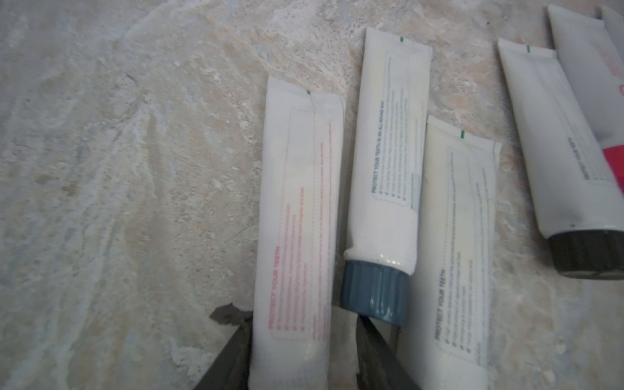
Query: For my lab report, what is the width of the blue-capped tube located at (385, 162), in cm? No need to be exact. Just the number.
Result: 3
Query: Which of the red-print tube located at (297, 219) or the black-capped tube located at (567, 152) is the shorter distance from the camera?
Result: red-print tube
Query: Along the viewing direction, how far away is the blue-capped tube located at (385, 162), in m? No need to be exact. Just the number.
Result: 0.11
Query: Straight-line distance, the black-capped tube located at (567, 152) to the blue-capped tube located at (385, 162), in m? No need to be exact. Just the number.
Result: 0.11
